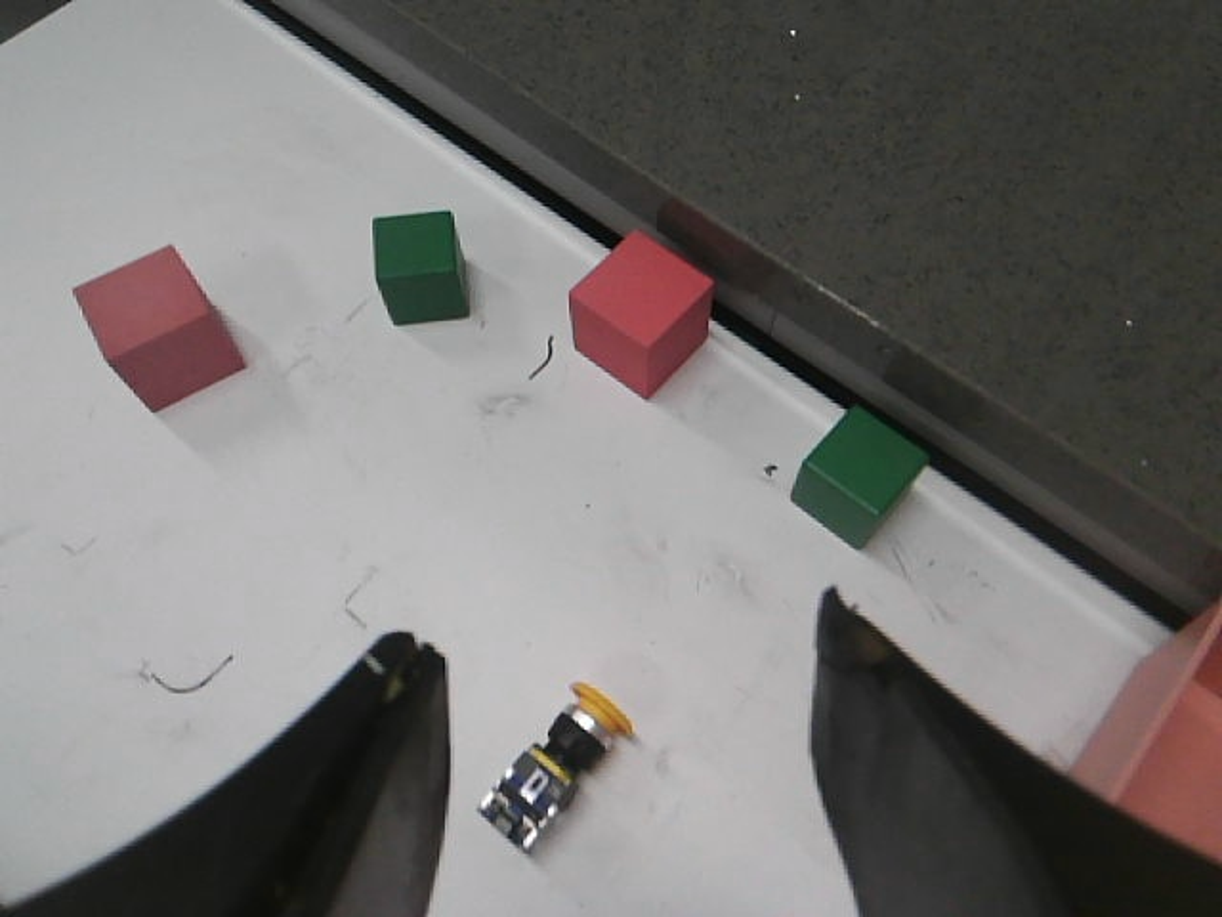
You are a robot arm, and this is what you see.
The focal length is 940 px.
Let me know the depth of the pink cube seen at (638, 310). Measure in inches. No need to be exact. 20 in, roughly.
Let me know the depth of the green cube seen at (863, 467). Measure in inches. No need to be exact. 19 in, roughly.
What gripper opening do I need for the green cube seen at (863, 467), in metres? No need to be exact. Probably around 0.05 m.
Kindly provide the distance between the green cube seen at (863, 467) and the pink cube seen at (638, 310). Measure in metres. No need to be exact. It's about 0.15 m.
